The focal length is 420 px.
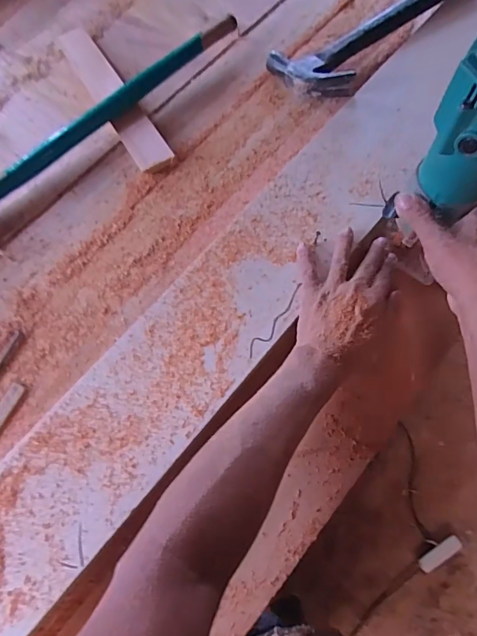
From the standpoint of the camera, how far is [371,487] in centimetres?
122.4

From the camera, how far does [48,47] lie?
0.676 meters

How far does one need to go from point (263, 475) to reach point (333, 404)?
0.140m

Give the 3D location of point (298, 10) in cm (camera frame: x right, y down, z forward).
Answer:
(9.6, -48.7, 67.8)

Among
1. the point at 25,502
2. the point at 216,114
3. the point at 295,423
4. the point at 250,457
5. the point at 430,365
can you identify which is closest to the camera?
the point at 250,457

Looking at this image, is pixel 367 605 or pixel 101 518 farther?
pixel 367 605

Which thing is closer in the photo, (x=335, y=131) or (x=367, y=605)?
(x=335, y=131)

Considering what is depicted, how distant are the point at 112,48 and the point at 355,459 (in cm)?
68.6

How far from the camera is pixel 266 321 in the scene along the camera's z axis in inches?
18.02

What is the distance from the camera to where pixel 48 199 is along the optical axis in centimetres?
57.9

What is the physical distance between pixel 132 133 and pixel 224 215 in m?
0.182

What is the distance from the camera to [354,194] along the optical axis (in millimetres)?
514

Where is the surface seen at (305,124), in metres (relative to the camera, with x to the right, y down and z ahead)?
(0.093, -0.267, 0.586)

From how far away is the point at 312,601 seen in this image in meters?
1.113

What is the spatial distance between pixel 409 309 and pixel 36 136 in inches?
22.35

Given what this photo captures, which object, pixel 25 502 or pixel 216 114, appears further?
pixel 216 114

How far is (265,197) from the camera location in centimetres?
52.1

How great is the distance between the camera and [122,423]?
424 mm

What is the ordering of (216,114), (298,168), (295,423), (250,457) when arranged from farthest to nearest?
(216,114), (298,168), (295,423), (250,457)

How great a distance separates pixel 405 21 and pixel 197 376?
596 mm

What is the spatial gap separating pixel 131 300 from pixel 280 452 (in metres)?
0.261

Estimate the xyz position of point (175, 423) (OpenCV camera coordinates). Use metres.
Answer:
(-0.065, 0.107, 0.421)

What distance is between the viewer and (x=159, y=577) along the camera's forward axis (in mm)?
257
